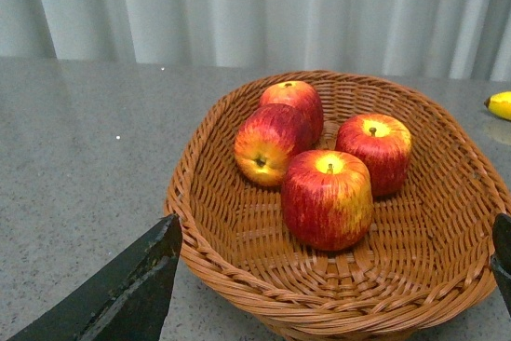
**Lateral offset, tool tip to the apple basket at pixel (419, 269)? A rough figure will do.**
3 in to the right

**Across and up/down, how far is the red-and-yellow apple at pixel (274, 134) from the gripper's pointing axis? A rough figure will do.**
1 in to the left and 3 in down

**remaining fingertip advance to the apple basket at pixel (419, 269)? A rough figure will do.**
roughly 4 in

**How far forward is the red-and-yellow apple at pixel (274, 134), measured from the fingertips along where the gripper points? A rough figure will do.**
roughly 8 in

